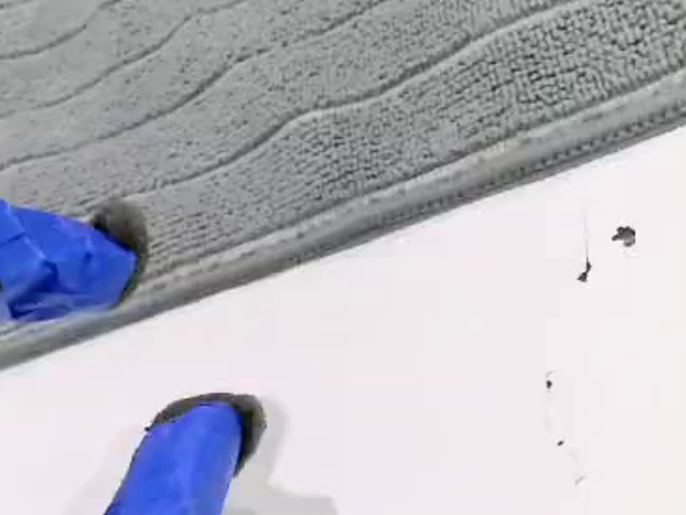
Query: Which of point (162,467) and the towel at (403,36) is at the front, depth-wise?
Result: Point (162,467).
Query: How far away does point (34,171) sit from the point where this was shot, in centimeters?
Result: 21.8 cm.
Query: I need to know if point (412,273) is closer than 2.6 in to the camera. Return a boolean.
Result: False
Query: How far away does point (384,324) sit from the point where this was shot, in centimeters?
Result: 15.2 cm.
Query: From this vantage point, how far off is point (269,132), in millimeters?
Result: 181 mm.
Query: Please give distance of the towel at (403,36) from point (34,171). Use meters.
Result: 0.105 m.
